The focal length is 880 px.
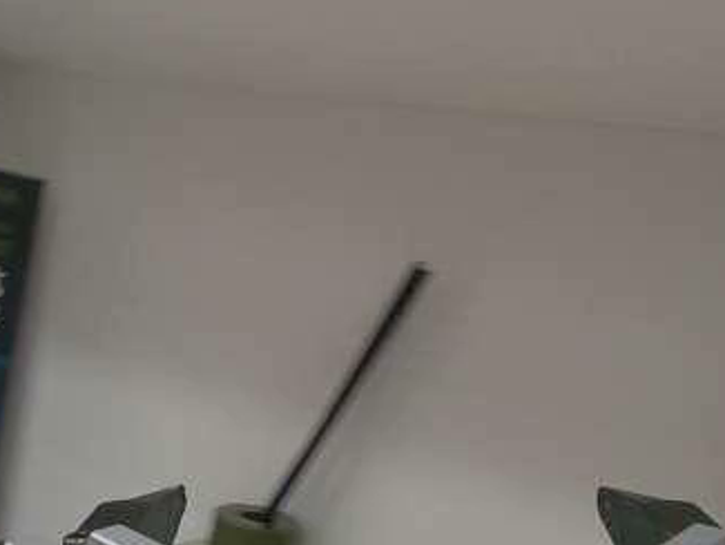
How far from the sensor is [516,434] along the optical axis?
1.237 feet

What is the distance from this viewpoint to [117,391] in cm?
48.1

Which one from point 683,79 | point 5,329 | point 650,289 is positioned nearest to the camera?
point 683,79

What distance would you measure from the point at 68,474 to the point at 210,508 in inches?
3.94

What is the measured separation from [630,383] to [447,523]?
0.103 metres

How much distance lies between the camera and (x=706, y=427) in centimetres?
34.2

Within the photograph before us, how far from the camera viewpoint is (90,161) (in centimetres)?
50.5

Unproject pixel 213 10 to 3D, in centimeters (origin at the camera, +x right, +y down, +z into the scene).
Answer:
(-5.6, -9.8, 32.7)

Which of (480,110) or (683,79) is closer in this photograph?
(683,79)

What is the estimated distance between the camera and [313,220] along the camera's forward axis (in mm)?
434

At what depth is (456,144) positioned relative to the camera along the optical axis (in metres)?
0.403

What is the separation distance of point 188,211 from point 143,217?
3.1cm

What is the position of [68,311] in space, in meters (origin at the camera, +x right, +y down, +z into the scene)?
(-0.171, 0.023, 0.503)

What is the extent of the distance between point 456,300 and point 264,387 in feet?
0.363

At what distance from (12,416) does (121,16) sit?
0.265m

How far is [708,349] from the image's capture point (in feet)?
1.132

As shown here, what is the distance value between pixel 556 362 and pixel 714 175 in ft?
0.325

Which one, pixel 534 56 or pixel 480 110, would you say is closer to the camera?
pixel 534 56

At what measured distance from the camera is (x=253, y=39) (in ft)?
1.159

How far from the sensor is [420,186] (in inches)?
16.10

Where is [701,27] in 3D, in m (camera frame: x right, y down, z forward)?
(0.094, -0.068, 0.245)

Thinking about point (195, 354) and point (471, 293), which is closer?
point (471, 293)

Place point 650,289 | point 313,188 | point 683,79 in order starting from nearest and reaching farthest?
point 683,79
point 650,289
point 313,188
